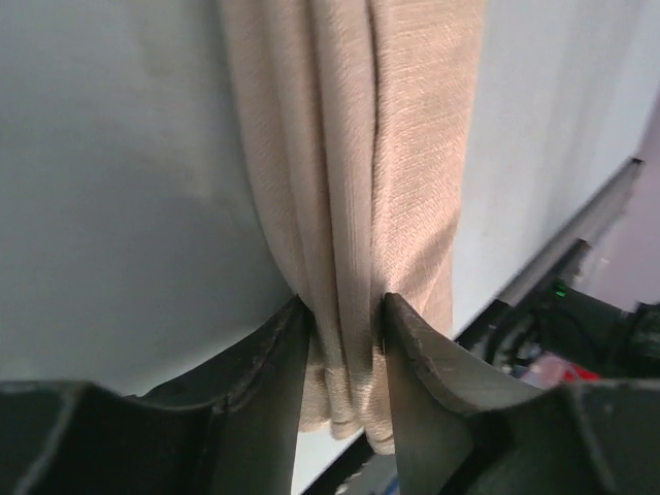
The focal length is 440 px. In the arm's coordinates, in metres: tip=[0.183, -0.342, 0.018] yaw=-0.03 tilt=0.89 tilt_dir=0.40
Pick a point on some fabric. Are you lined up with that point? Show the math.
Fabric: pixel (355, 69)
Spot straight below the gripper: (339, 302)
Offset right in the image ≈ 0.002 m
Offset up in the image ≈ 0.074 m
Image right, in the arm's axes = (cos(yaw), sin(yaw)) = (cos(-0.03), sin(-0.03)) = (1.000, -0.030)
Image up, in the arm's axes = (-sin(yaw), cos(yaw)) = (0.030, 1.000)
Move = offset right × image right + offset up × image up = 0.002 × (1.000, -0.030) + 0.074 × (0.030, 1.000) = (0.004, 0.074) m
Target = tip + move = (0.183, -0.342) + (0.004, 0.074) = (0.187, -0.268) m
Distance to move = √(0.004² + 0.074²) = 0.074 m
Lined up (within 0.02 m)? 0.074 ≥ 0.02, so no
